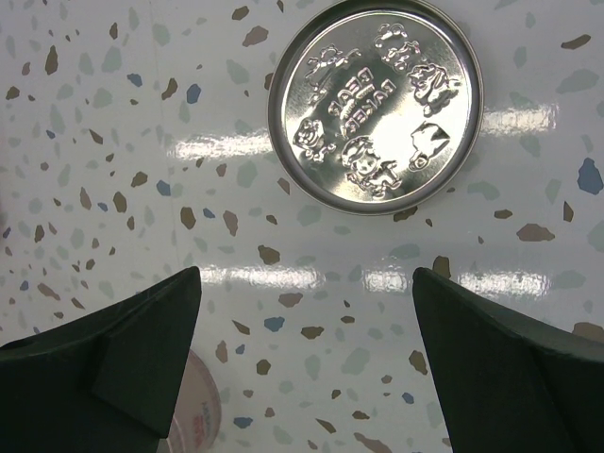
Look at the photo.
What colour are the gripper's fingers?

The gripper's fingers are black.

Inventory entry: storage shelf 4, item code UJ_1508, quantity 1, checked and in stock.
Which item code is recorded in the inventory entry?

The recorded item code is UJ_1508.

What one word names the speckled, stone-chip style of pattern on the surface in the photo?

Terrazzo

Check whether the distance from the camera to the surface at (x=145, y=68) exceeds 20 cm.

yes

Given 10 cm, is the surface at (x=67, y=387) nearer the camera than that?

yes

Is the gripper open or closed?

It is open

Where along the depth axis is the round silver lid @ (x=375, y=104), counting from the camera?

around 24.6 cm

